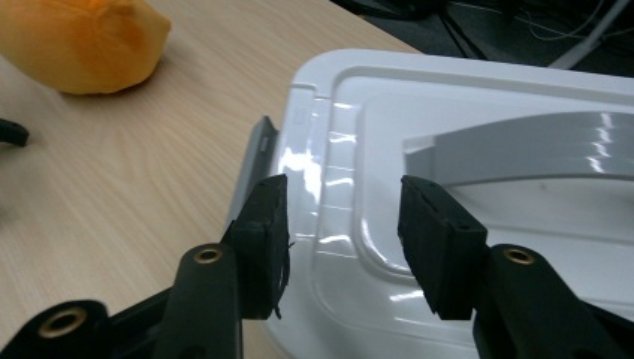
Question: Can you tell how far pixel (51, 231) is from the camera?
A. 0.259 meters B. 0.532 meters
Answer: A

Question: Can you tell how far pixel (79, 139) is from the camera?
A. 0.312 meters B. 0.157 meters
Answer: A

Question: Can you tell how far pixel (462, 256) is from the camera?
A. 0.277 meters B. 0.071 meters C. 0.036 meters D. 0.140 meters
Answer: B

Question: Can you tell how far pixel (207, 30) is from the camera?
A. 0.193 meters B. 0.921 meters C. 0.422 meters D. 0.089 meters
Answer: C

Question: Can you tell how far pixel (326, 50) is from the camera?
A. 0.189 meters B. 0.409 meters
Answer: B

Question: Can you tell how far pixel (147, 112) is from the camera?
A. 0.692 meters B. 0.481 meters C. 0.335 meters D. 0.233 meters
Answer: C

